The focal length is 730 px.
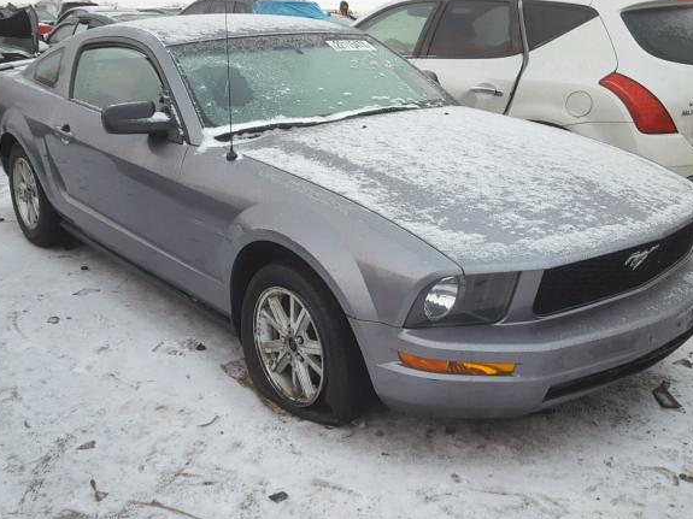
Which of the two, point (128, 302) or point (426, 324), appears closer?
point (426, 324)

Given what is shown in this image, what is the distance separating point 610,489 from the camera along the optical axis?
245 cm

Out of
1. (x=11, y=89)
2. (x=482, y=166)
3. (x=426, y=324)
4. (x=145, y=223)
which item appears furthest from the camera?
(x=11, y=89)

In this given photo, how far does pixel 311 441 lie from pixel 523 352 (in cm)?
90

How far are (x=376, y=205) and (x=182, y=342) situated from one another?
1457 mm

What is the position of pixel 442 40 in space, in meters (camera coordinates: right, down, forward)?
(0.73, -1.67, 5.56)

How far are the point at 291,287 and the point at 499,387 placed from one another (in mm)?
831

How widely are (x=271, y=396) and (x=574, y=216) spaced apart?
136 centimetres

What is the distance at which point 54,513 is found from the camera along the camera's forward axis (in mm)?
2382

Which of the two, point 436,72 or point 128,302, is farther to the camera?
point 436,72

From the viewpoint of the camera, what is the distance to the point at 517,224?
8.06 feet

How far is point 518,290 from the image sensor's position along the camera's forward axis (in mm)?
2310

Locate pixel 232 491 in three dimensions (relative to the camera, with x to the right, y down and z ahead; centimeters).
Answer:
(-38, 78, 246)

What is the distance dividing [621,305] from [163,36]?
244 cm

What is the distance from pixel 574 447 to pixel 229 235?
5.04 feet

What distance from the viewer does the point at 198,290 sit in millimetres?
3266

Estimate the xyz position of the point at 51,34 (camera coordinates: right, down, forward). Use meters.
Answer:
(-4.11, -3.13, 10.17)

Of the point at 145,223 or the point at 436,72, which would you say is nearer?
the point at 145,223

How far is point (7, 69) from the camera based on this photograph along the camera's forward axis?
5.28 m

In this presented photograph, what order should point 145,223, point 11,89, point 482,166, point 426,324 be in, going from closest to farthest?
point 426,324, point 482,166, point 145,223, point 11,89

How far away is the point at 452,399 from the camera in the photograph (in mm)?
2375

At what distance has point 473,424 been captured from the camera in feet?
9.31

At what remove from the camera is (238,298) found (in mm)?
3053
